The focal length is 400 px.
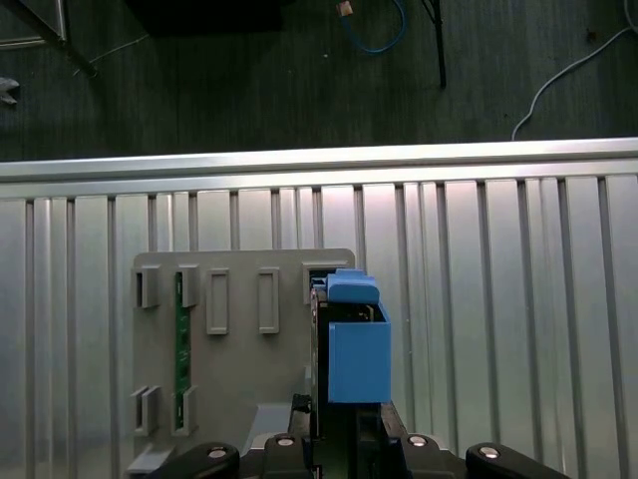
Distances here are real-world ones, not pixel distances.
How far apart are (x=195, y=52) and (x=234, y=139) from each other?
30.8 cm

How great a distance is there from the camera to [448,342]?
1.222 feet

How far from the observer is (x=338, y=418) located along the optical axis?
0.127 metres

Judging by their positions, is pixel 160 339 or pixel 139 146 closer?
pixel 160 339

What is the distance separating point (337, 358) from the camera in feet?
0.404

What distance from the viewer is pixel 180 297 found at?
342 mm

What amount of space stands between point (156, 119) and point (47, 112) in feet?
1.129

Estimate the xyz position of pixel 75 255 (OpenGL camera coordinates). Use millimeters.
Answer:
(-233, -11, -373)

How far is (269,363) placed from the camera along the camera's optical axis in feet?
1.182

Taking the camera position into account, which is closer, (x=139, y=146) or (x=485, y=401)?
(x=485, y=401)

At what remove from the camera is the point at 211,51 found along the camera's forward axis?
48.46 inches

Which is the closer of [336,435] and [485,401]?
[336,435]

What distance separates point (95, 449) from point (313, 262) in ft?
0.885

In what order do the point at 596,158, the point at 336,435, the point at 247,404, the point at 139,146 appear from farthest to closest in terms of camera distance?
the point at 139,146 → the point at 596,158 → the point at 247,404 → the point at 336,435

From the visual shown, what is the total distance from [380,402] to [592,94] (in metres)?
1.494

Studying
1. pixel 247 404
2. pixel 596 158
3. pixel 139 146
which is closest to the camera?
pixel 247 404

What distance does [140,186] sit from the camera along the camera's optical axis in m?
0.376

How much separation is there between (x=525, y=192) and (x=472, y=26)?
3.661 feet

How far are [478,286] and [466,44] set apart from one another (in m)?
1.142

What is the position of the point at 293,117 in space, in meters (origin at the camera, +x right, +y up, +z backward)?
(-0.080, 0.393, -1.218)

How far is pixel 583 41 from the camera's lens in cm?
125.0

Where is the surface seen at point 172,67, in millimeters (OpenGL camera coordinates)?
(-460, 555, -1227)

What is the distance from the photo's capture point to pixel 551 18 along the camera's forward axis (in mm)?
1253
